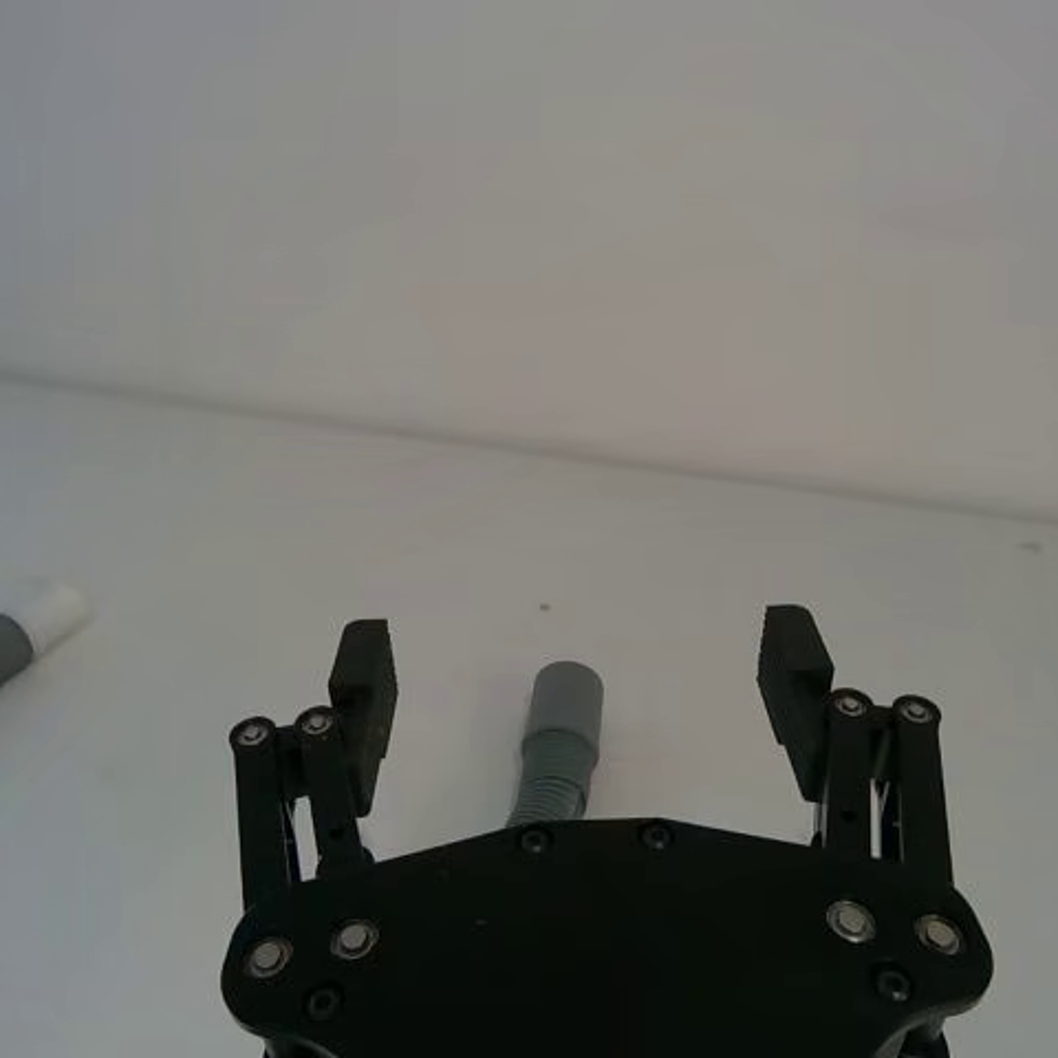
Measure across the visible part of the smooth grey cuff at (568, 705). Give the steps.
Physical size: about 2.6 cm
Opposite edges: (532, 699), (600, 712)
Apparent size = sqrt((600 - 532)^2 + (712 - 699)^2) = 69 px
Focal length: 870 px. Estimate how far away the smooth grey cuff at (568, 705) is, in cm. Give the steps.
Depth = focal length * physical size / apparent size = 870 * 2.6 / 69 = 32.8 cm
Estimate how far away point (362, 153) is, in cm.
49.5
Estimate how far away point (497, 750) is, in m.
0.340
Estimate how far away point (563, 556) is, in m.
0.457
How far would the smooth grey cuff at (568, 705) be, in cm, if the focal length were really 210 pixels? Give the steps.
Depth = focal length * physical size / apparent size = 210 * 2.6 / 69 = 7.9 cm
